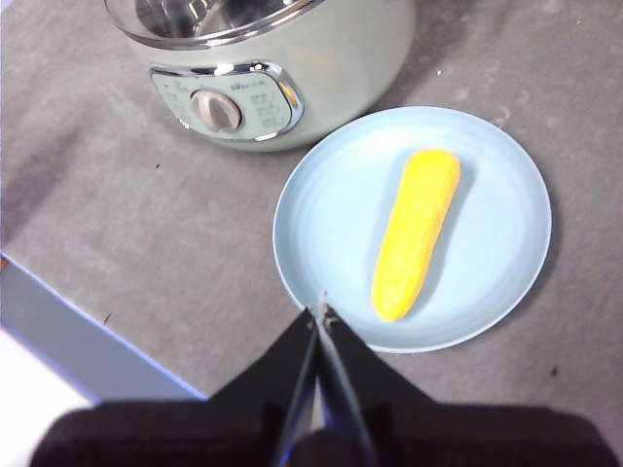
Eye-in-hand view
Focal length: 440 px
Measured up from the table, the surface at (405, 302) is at 2.6 cm.
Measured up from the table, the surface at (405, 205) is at 3.9 cm.
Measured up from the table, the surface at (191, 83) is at 10.8 cm.
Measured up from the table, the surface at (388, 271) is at 3.6 cm.
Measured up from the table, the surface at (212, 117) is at 8.4 cm.
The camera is 31.2 cm above the table.
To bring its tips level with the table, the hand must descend 18.6 cm.
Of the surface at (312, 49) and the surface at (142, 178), the surface at (142, 178) is lower.
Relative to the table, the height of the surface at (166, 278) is 0.0 cm.
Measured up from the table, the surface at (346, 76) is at 6.9 cm.
